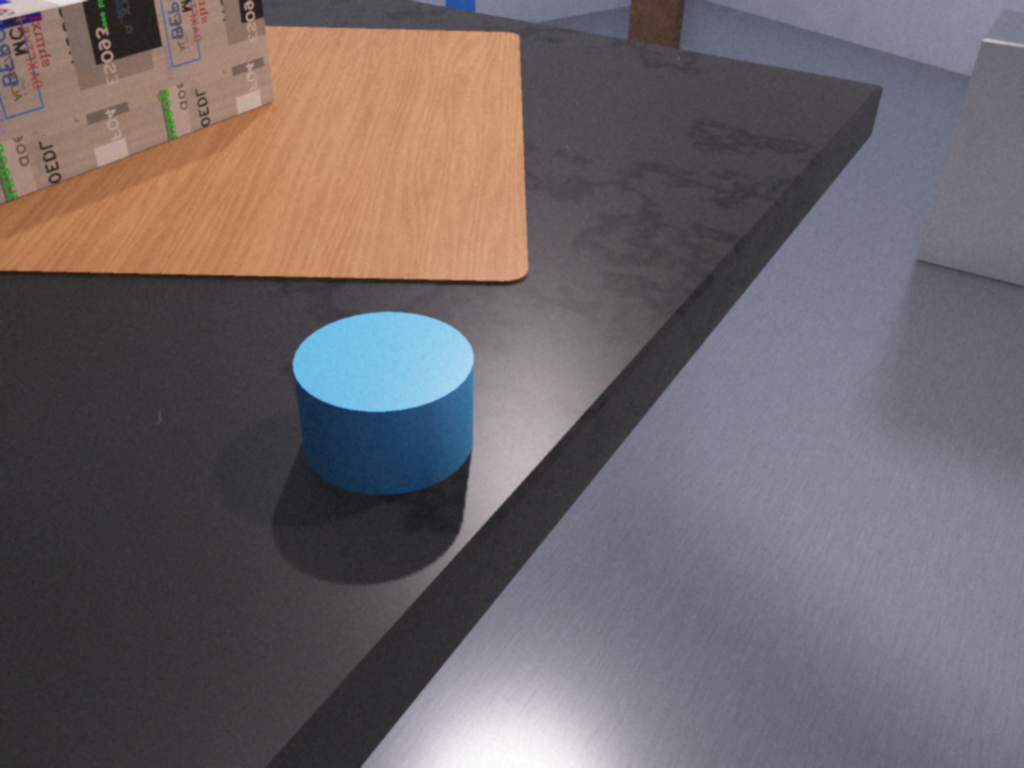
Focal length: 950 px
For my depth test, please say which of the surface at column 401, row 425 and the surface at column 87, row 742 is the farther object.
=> The surface at column 401, row 425.
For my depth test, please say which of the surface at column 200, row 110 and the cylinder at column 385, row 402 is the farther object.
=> The surface at column 200, row 110.
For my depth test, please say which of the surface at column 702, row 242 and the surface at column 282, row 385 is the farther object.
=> The surface at column 702, row 242.
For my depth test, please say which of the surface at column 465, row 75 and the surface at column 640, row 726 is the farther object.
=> The surface at column 640, row 726.
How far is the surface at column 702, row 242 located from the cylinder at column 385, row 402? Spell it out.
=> Seventeen centimetres.
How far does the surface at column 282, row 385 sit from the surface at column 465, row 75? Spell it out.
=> Twenty-eight centimetres.
